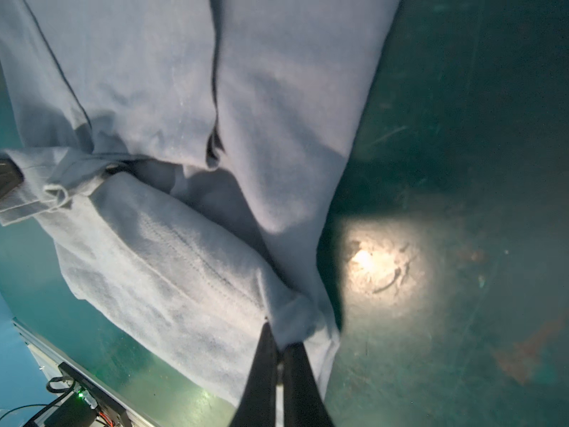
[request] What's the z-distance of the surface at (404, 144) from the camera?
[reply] Roughly 0.090 metres.
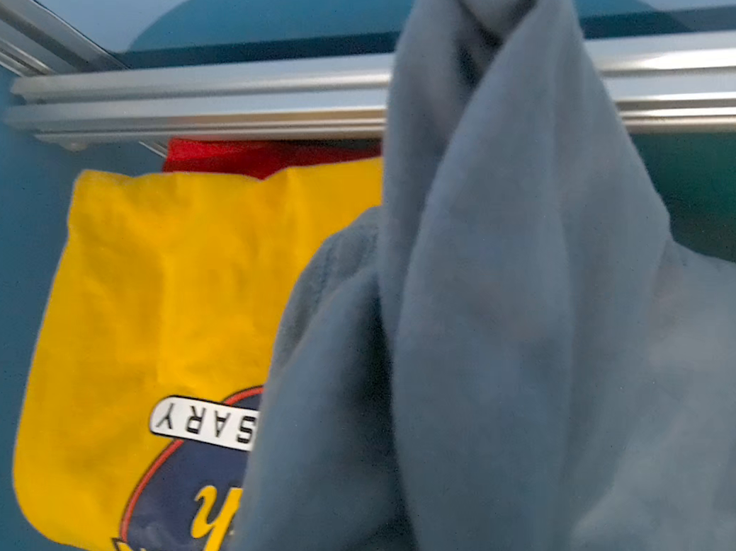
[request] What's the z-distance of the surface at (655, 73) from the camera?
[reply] Roughly 0.180 metres.
